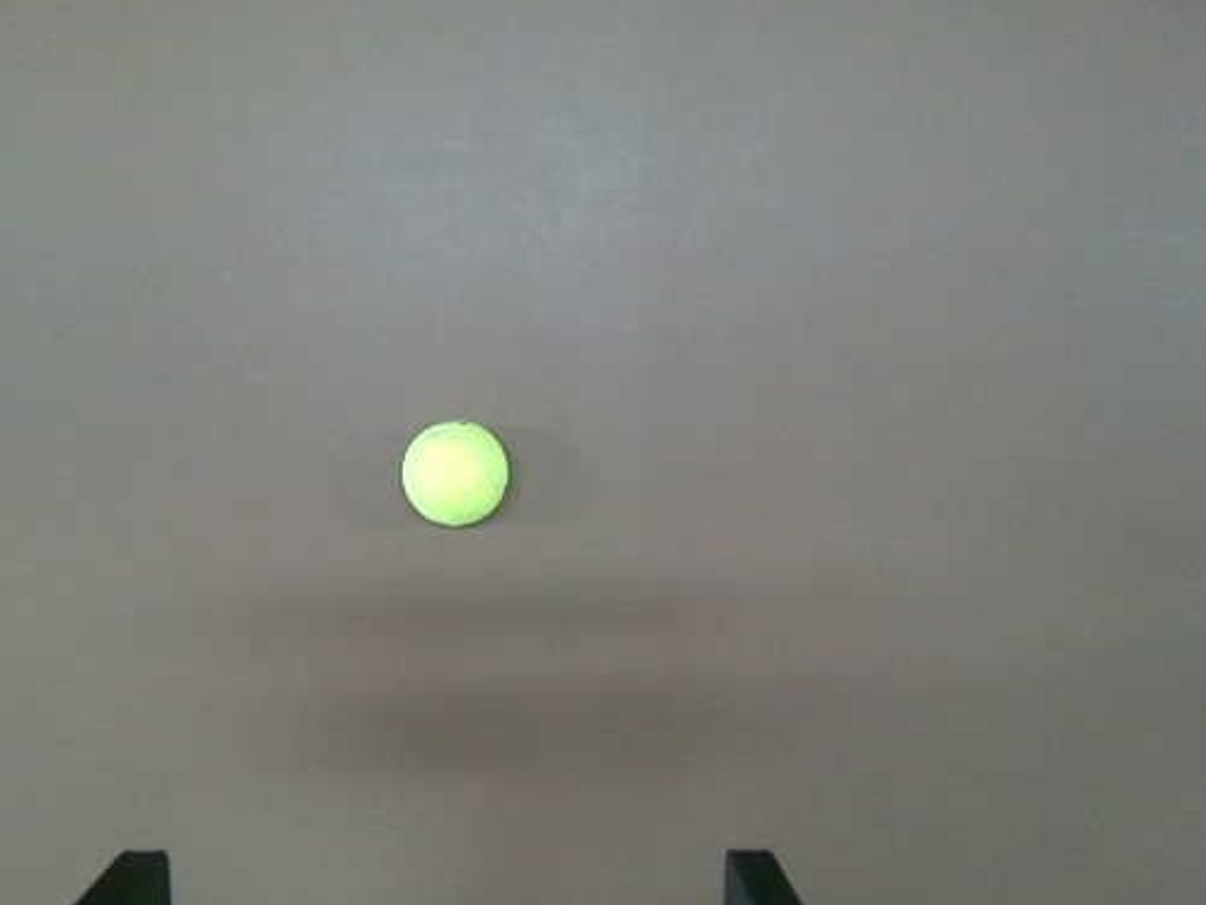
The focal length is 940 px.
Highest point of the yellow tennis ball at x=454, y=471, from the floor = 0.054 meters.
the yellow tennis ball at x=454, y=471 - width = 0.064 meters.
